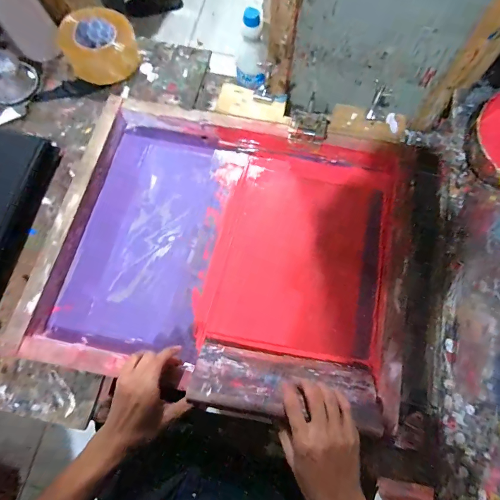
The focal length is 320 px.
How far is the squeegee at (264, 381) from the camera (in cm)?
42.8
